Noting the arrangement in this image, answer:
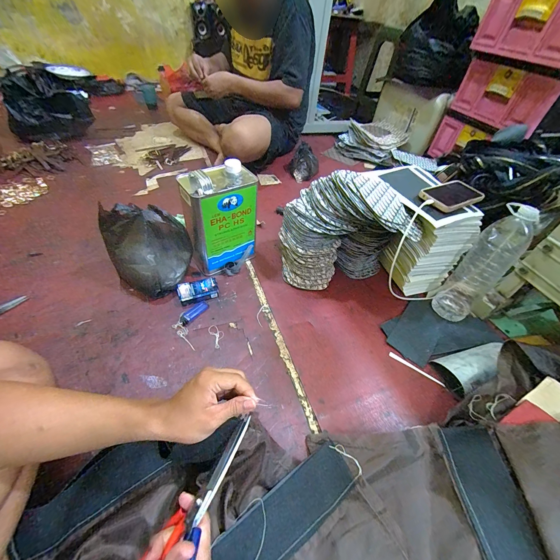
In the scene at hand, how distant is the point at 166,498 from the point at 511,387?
61.8 cm

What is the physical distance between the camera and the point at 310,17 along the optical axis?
1.04 meters

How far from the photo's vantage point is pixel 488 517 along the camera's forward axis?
410 millimetres

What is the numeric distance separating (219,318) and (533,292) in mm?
835

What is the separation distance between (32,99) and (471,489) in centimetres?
224.6

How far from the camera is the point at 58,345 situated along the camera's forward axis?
0.58m

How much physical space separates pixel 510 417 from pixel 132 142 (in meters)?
1.76

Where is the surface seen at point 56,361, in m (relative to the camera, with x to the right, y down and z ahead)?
(-0.462, 0.169, 0.561)

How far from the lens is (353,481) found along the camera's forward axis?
1.457 feet

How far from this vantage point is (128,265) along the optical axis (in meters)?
0.66

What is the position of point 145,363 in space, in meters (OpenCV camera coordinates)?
(-0.286, 0.178, 0.578)

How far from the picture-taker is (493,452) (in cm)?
44.8

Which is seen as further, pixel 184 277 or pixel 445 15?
pixel 445 15

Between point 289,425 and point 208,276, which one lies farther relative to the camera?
point 208,276

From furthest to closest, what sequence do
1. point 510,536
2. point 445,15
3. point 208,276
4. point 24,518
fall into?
point 445,15, point 208,276, point 510,536, point 24,518

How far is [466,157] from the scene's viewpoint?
0.89 meters

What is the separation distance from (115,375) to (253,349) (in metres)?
0.29

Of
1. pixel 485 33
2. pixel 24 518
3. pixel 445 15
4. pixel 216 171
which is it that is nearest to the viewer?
pixel 24 518

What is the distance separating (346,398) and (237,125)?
945mm

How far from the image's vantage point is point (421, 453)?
1.567ft

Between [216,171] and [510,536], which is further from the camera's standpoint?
[216,171]

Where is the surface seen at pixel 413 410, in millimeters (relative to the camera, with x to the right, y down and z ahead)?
(271, 265, 553)

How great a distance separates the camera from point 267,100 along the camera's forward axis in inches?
45.94
